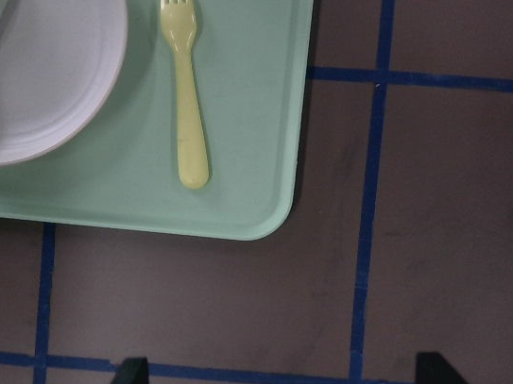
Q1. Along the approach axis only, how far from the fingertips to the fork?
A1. 17.6 cm.

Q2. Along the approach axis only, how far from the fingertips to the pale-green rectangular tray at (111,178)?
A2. 17.5 cm.

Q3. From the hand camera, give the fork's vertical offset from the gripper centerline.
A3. Up by 17.7 cm.

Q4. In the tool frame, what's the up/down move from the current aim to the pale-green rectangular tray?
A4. Up by 6.0 cm.

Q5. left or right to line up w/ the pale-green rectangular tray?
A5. Left.

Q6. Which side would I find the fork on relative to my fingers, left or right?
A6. Left.

